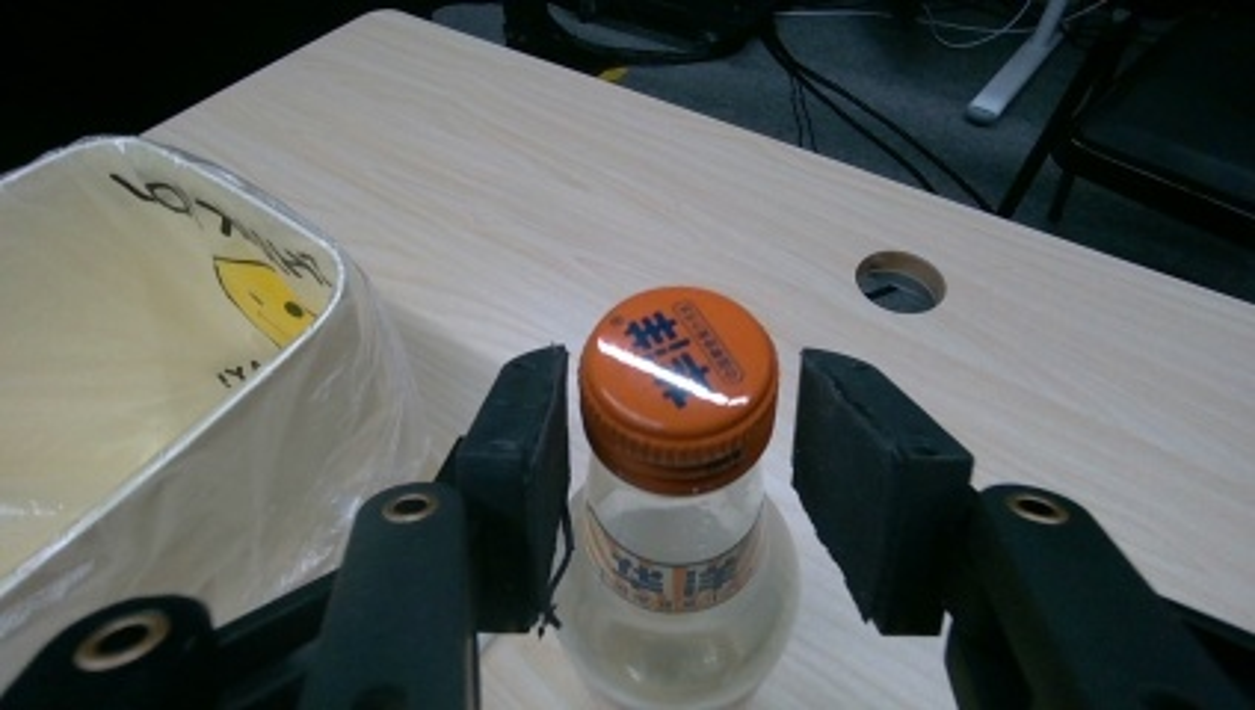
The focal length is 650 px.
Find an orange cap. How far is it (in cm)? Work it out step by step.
Pixel: (676, 362)
Edge pixels: (581, 390), (774, 390)
Apparent size = 774 - 581 = 193 px
Real size: about 2.7 cm
Distance from the camera = focal length * real size / apparent size = 650 * 2.7 / 193 = 9.1 cm
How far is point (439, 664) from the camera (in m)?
0.048
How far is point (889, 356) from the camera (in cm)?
33.6
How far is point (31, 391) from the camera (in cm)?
25.5
